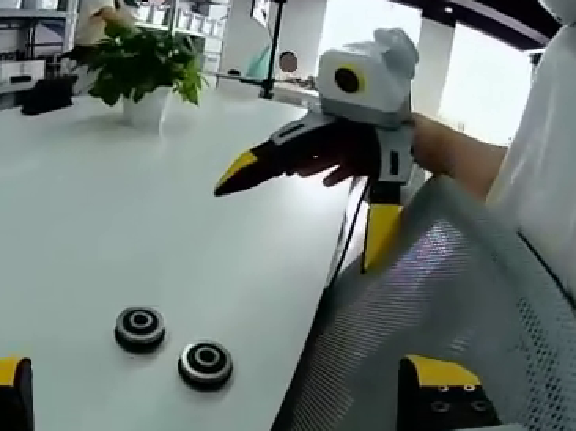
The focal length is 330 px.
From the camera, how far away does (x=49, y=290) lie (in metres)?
0.267

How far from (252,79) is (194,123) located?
50.58 inches

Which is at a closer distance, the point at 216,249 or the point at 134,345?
the point at 134,345

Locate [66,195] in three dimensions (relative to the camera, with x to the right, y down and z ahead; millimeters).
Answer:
(-341, -31, 435)

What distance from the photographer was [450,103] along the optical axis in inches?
194.42

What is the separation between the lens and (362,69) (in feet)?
0.774

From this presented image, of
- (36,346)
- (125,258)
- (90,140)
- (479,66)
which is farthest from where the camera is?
(479,66)

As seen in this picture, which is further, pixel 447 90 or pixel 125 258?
pixel 447 90

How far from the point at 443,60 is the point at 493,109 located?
3.894 ft

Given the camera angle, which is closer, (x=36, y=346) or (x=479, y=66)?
(x=36, y=346)

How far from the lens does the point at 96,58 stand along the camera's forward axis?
710 millimetres

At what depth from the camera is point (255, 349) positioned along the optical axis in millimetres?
286

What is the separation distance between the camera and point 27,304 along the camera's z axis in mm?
240

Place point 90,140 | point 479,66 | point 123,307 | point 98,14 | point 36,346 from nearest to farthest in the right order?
point 36,346 < point 123,307 < point 90,140 < point 98,14 < point 479,66

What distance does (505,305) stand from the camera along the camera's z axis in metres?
0.182

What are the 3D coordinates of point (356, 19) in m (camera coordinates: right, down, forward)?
(1.275, -3.223, 4.815)

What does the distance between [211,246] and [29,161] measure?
1.464ft

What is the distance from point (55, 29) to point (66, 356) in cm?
320.7

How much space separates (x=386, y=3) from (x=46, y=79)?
5.493 m

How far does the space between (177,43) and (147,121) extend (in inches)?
9.79

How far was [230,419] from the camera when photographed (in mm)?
216

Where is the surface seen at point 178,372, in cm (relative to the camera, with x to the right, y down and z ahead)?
(-8.4, 12.8, 23.7)

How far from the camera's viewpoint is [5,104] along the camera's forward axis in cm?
171.3
